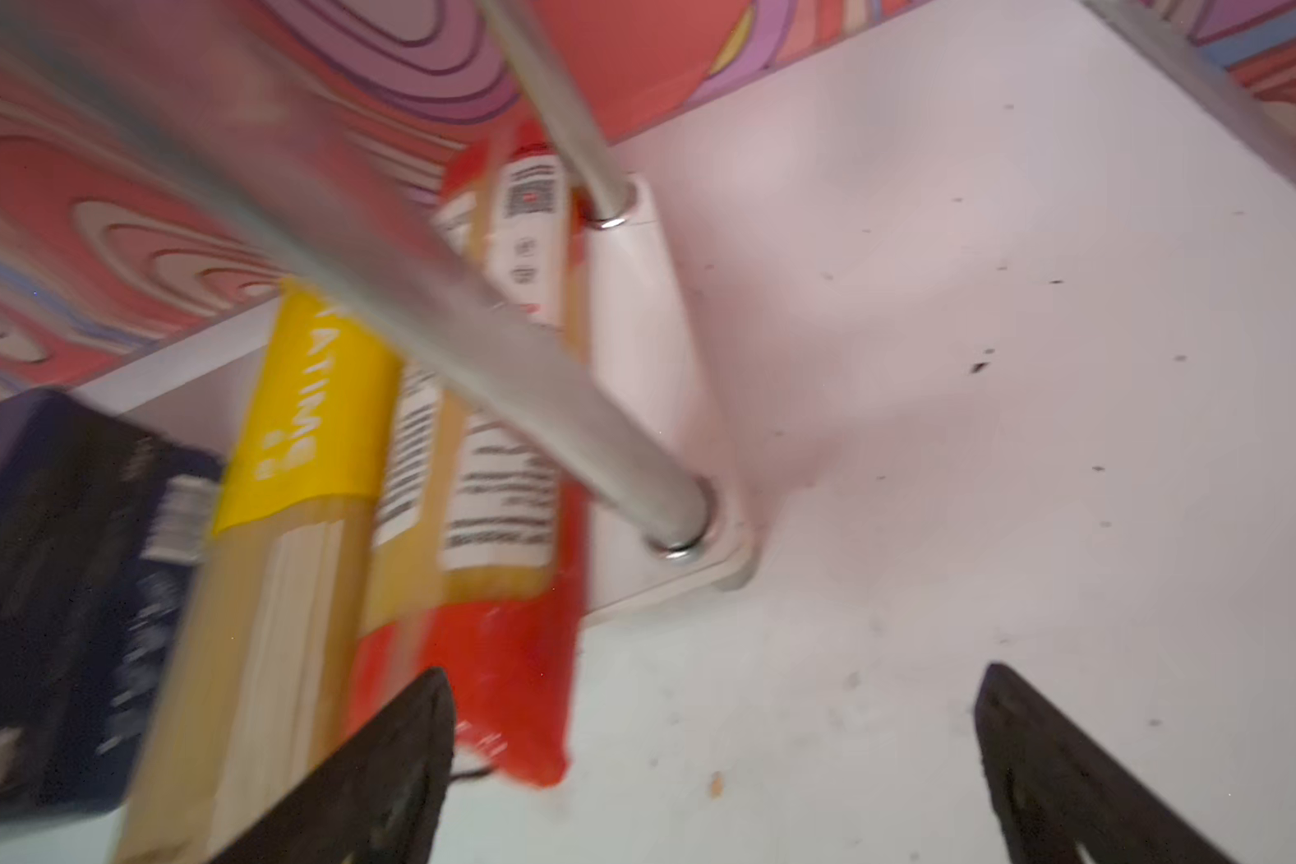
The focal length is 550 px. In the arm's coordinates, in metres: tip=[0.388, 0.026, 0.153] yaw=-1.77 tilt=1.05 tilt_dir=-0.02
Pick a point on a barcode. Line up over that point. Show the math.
Barcode: pixel (181, 521)
Going straight down, the gripper lands at: (811, 724)
Gap right in the picture ≈ -0.282 m
Gap up in the picture ≈ 0.081 m
Picture right, in the arm's axes = (cos(yaw), sin(yaw)) = (cos(-1.77), sin(-1.77)) = (-0.198, -0.980)
Picture up, in the arm's axes = (-sin(yaw), cos(yaw)) = (0.980, -0.198)
Move = gap right * picture right + gap up * picture up = -0.282 * (-0.198, -0.980) + 0.081 * (0.980, -0.198) = (0.135, 0.260) m
New position = tip + move = (0.388, 0.026) + (0.135, 0.260) = (0.523, 0.286) m
Length of the move = sqrt(0.135^2 + 0.260^2) = 0.293 m
Lined up already (within 0.02 m)? 0.293 >= 0.02, so no
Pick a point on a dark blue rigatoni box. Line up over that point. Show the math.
Dark blue rigatoni box: pixel (82, 504)
Going straight down, the gripper lands at: (811, 724)
Gap right in the picture ≈ -0.288 m
Gap up in the picture ≈ 0.078 m
Picture right, in the arm's axes = (cos(yaw), sin(yaw)) = (cos(-1.77), sin(-1.77)) = (-0.198, -0.980)
Picture up, in the arm's axes = (-sin(yaw), cos(yaw)) = (0.980, -0.198)
Move = gap right * picture right + gap up * picture up = -0.288 * (-0.198, -0.980) + 0.078 * (0.980, -0.198) = (0.133, 0.267) m
New position = tip + move = (0.388, 0.026) + (0.133, 0.267) = (0.521, 0.293) m
Length of the move = sqrt(0.133^2 + 0.267^2) = 0.298 m
Lined up already (within 0.02 m)? 0.298 >= 0.02, so no
